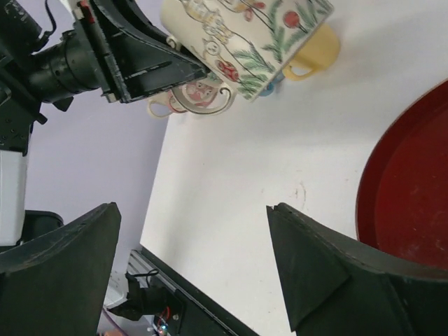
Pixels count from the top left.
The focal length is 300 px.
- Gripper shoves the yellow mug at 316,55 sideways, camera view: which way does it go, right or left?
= right
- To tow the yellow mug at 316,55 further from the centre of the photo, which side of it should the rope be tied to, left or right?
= right
